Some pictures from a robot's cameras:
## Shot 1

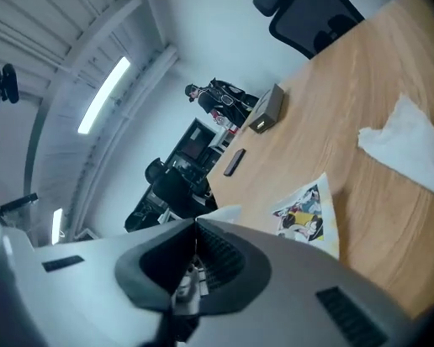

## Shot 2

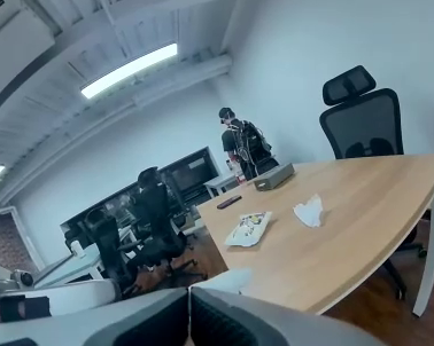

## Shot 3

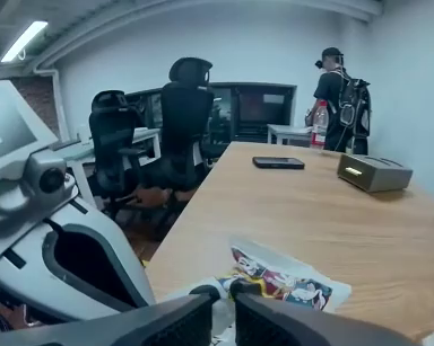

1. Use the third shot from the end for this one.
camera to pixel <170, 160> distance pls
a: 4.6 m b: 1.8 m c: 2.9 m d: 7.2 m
c
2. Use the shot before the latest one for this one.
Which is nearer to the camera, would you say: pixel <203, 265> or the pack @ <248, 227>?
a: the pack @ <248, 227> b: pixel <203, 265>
a
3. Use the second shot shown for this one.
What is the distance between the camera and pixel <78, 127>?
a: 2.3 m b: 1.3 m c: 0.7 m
a
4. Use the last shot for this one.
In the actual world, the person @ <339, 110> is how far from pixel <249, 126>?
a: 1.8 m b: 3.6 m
a
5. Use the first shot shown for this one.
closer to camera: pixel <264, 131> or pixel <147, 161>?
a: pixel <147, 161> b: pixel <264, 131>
b
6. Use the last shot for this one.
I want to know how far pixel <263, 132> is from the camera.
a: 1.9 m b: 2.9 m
b
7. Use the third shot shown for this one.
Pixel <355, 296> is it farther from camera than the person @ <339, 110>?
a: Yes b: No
b
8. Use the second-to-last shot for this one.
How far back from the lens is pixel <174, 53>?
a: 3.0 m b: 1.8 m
b
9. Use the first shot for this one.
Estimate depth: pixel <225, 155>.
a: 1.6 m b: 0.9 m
b
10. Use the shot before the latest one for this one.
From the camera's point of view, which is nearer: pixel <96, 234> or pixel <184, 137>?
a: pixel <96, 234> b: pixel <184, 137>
a
